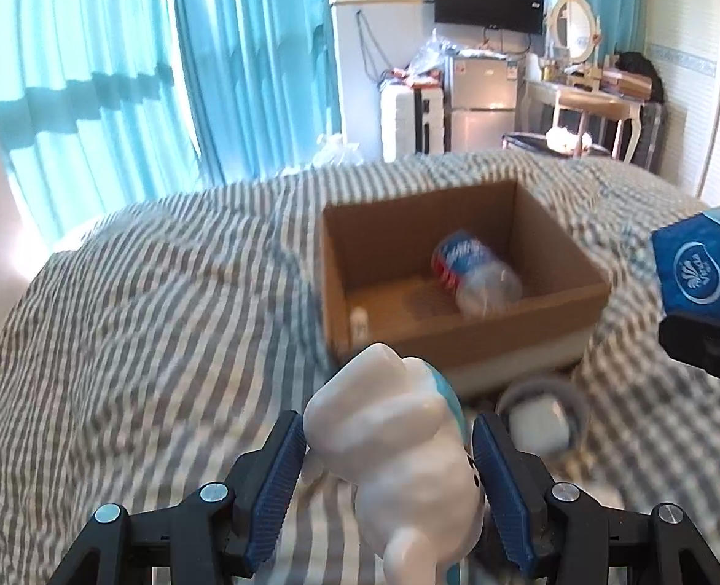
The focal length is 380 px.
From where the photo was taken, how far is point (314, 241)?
20.03 inches

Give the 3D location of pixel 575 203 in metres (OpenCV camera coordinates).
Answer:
(0.367, -0.161, 0.566)

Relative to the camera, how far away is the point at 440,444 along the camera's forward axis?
8.8 centimetres

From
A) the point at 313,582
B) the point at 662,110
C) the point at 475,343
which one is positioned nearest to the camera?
the point at 313,582

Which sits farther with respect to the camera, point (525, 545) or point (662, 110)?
point (662, 110)

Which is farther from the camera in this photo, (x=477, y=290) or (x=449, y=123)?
(x=449, y=123)

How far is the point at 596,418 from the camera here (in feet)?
0.860

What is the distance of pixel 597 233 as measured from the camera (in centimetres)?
45.9

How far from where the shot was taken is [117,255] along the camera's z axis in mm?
440

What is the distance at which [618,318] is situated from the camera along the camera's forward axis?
32.0 centimetres

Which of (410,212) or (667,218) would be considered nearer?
(410,212)

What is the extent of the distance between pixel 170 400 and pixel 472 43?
2417 mm

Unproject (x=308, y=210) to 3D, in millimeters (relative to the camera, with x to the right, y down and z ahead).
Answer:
(-80, -125, 567)

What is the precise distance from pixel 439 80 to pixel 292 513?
2100mm

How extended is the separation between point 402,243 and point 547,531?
1.196 feet

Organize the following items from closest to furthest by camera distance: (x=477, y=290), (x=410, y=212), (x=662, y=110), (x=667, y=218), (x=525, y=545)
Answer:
(x=525, y=545) → (x=477, y=290) → (x=410, y=212) → (x=667, y=218) → (x=662, y=110)

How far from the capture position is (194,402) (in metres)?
0.258

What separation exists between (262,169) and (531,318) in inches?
93.80

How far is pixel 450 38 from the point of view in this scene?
6.040ft

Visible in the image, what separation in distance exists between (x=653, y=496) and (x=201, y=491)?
278 millimetres

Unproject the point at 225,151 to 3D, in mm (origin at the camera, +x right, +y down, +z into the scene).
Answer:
(-865, -910, 2205)

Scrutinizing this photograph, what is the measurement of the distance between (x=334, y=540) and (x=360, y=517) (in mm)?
129

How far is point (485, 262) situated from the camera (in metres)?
0.347
